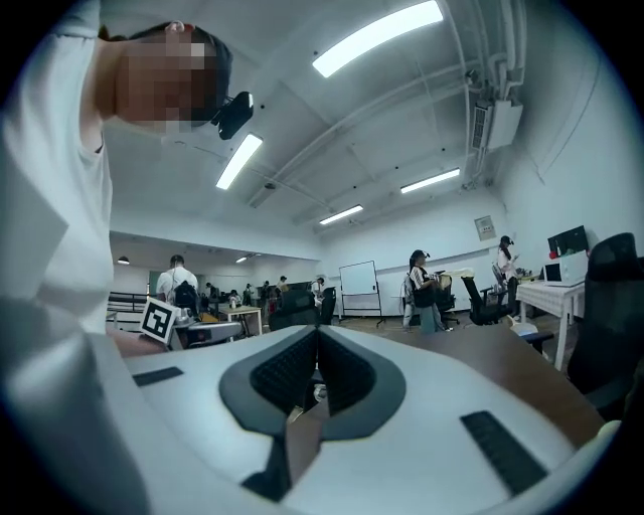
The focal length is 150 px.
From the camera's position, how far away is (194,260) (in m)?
4.880

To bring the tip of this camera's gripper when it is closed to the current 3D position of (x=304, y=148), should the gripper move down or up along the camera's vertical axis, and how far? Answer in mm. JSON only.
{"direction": "up", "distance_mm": 1914}

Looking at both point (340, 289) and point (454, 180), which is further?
point (340, 289)

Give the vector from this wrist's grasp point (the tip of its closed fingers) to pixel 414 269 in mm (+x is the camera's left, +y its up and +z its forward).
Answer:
(-1500, -194, 2062)

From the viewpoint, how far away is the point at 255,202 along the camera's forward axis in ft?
12.603

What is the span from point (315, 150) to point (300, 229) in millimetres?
3018

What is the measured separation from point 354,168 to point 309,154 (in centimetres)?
104.9

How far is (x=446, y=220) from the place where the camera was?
3.316 m

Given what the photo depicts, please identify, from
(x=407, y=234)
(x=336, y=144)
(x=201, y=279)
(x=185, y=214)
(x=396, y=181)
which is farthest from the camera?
(x=201, y=279)

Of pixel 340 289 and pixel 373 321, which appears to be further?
pixel 340 289

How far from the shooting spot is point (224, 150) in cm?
229.9

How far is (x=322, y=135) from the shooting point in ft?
6.915

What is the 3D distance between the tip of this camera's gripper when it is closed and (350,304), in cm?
515.1

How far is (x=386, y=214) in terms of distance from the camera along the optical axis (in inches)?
176.13

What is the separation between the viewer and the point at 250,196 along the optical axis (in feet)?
12.305

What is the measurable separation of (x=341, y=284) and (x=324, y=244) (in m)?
1.849

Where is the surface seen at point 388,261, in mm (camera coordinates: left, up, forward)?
(-2087, -228, 4333)

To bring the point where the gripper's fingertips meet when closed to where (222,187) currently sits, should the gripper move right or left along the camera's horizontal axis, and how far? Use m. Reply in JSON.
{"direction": "left", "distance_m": 1.627}

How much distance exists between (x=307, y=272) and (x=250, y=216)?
10.056ft

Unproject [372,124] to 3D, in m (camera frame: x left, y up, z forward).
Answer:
(-0.816, 1.982, 1.841)

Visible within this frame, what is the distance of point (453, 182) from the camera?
295.6 centimetres

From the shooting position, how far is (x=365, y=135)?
2.096 metres

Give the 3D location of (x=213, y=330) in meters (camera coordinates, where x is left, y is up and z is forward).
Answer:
(0.217, -0.158, 0.256)

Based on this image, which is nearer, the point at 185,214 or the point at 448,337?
the point at 448,337

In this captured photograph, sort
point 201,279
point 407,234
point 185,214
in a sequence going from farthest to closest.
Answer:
1. point 201,279
2. point 407,234
3. point 185,214

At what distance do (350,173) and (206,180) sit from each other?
3383mm

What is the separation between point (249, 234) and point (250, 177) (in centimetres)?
145.7
